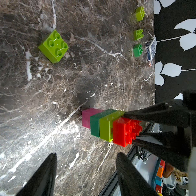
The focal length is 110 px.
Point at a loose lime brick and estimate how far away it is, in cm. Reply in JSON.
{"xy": [53, 46], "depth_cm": 15.6}
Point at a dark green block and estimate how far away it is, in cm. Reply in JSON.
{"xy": [137, 49], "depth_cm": 39.8}
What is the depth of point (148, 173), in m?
0.608
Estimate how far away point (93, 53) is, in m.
0.251
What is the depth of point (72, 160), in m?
0.219
